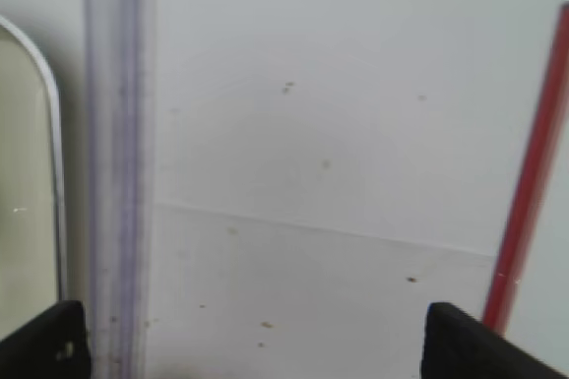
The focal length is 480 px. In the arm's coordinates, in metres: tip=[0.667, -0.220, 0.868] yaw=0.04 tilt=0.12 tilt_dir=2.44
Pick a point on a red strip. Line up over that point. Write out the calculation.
Red strip: at (547, 120)
Where the gripper would land: (273, 219)
Gap right in the image ≈ 0.109 m
Gap up in the image ≈ 0.043 m
Image right, in the arm's axes = (cos(yaw), sin(yaw)) = (cos(0.04), sin(0.04)) = (0.999, 0.040)
Image up, in the arm's axes = (-sin(yaw), cos(yaw)) = (-0.040, 0.999)
Move = gap right * image right + gap up * image up = 0.109 * (0.999, 0.040) + 0.043 * (-0.040, 0.999) = (0.107, 0.047) m
Target = tip + move = (0.667, -0.220) + (0.107, 0.047) = (0.774, -0.173) m
Length of the move = sqrt(0.107^2 + 0.047^2) = 0.117 m
Lined up already (within 0.02 m)? 0.117 >= 0.02, so no
